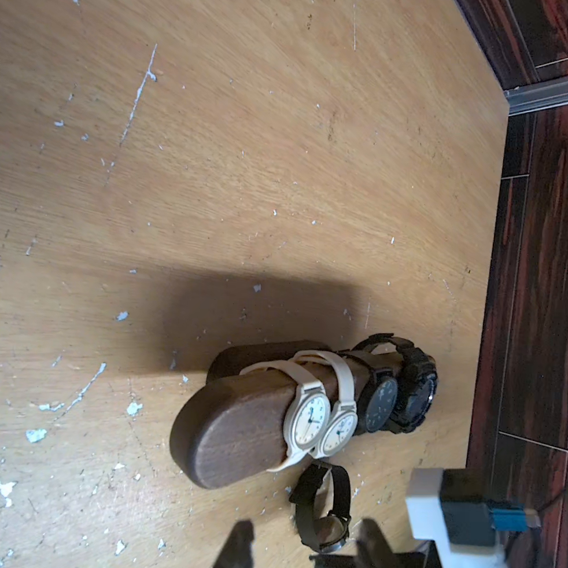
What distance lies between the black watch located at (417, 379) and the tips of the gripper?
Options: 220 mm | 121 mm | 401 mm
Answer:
220 mm
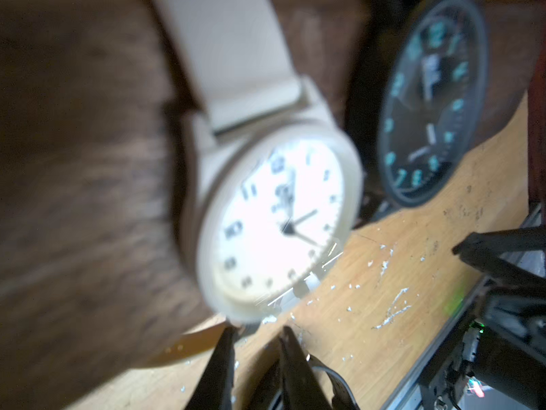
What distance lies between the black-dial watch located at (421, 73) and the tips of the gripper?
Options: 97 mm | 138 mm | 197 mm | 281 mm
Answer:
97 mm
